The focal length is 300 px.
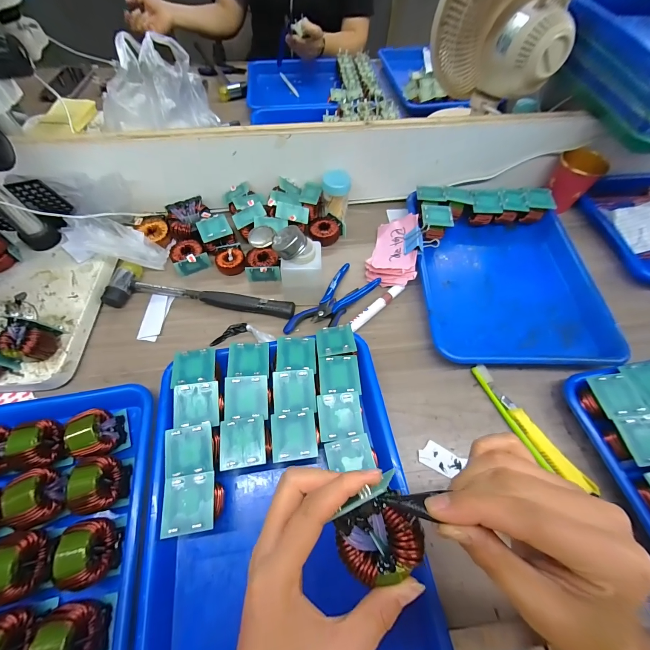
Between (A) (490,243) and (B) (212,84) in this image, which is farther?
(B) (212,84)

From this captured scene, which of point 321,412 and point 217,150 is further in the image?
point 217,150

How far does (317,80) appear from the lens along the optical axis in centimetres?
82.3

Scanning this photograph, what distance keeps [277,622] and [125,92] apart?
654mm

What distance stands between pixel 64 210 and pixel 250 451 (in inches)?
19.36

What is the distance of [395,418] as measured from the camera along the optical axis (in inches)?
14.29

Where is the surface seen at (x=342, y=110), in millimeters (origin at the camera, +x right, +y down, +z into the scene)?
(39, -471, 656)

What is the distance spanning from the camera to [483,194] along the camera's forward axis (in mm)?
504

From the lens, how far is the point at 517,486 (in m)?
0.143

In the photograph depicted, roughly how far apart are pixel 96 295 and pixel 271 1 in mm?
1094

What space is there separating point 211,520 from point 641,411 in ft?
1.473

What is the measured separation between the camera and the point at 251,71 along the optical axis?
802mm

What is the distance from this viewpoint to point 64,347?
371 millimetres

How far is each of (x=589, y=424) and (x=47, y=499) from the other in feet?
1.831

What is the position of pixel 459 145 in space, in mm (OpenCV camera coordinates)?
(223, -296, 494)

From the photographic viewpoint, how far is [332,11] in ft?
2.846

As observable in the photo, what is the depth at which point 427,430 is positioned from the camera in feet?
1.146

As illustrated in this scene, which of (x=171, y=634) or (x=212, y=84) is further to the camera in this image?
(x=212, y=84)

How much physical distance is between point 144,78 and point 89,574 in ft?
2.137

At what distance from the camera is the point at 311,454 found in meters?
0.292

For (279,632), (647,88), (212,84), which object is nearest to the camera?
(279,632)

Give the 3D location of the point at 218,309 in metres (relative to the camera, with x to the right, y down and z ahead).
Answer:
(-0.155, -0.023, 0.432)

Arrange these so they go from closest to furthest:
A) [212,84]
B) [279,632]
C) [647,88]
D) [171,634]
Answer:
[279,632] < [171,634] < [647,88] < [212,84]
